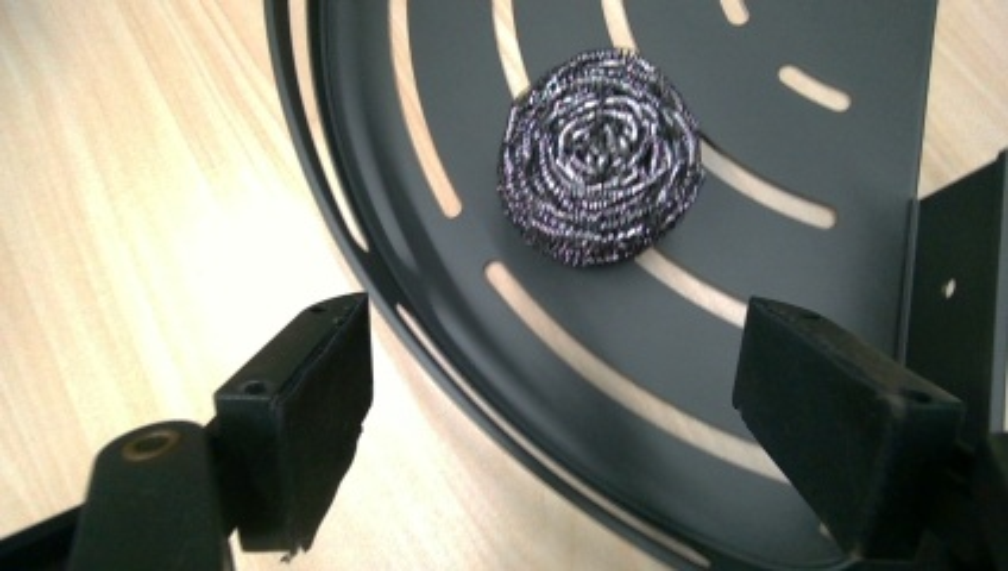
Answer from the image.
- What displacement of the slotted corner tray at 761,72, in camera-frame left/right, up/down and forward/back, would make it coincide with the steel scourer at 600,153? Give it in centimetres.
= left 6.2 / down 3.7 / back 3.8
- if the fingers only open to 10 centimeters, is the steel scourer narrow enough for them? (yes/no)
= yes
